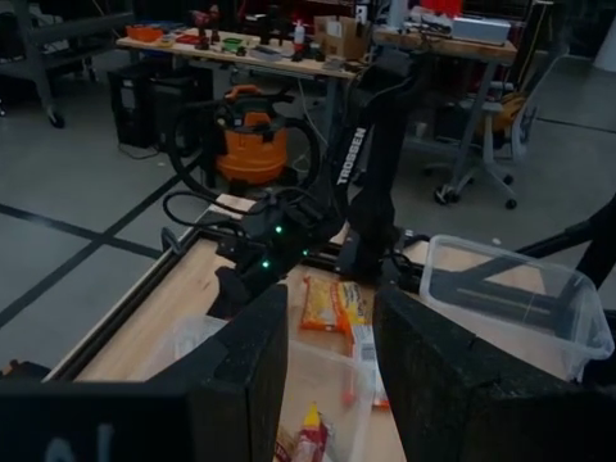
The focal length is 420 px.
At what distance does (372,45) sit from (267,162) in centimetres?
101.9

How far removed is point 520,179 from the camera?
132.93 inches

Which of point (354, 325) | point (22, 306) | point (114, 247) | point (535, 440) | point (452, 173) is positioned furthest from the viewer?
point (452, 173)

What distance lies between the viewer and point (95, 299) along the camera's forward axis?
1.927 m

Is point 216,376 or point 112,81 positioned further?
point 112,81

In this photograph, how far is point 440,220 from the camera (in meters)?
2.752

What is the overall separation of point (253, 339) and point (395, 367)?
0.111 ft

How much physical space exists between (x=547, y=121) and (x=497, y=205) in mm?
2336

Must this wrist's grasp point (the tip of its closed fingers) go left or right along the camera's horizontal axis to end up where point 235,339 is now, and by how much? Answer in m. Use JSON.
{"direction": "left", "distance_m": 0.020}

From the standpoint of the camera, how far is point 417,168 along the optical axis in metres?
3.357

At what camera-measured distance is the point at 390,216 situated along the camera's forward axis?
783 mm

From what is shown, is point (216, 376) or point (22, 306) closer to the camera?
point (216, 376)

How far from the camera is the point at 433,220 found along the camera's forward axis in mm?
2742

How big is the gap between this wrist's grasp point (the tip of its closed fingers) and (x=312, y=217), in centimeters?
54.2

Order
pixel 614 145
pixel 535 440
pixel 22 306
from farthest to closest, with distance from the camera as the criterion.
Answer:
pixel 614 145
pixel 22 306
pixel 535 440

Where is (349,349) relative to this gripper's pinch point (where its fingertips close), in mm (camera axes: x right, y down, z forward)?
(62, 179, 589)

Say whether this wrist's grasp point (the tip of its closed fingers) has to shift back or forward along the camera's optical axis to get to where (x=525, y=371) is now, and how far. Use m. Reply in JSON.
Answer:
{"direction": "back", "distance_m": 0.047}

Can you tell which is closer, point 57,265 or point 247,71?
point 57,265

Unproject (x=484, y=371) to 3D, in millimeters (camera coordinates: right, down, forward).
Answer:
(26, 21, 62)

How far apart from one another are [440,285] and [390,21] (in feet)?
7.106

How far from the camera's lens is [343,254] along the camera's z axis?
862 millimetres

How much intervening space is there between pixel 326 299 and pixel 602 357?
41.2 centimetres

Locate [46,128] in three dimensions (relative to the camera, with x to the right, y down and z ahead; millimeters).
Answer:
(-2194, -857, 3421)

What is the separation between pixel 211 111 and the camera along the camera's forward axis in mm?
2716

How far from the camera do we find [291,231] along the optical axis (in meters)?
0.628

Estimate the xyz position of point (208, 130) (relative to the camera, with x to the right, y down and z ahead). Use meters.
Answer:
(-0.657, -0.663, 2.727)

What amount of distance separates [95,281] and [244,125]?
127.7cm
